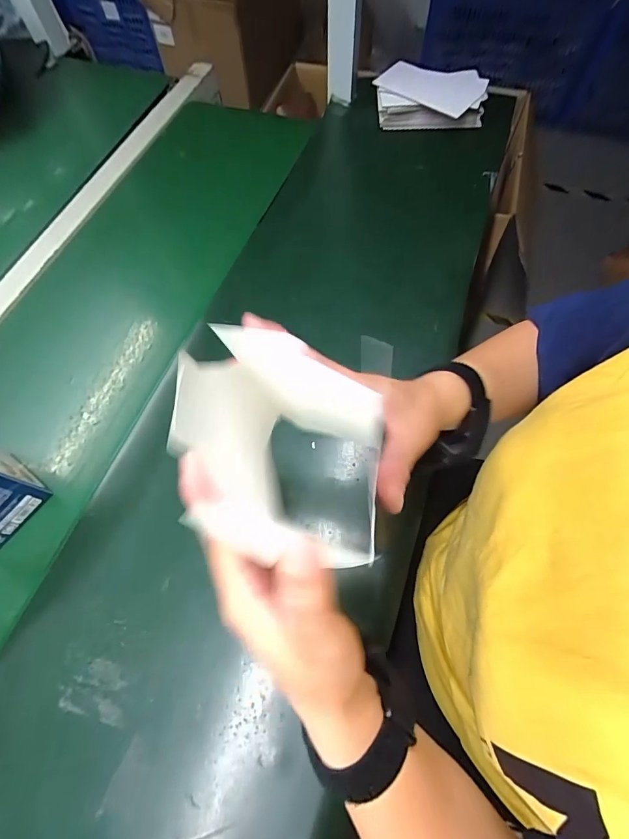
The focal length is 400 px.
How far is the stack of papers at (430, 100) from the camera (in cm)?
64.8
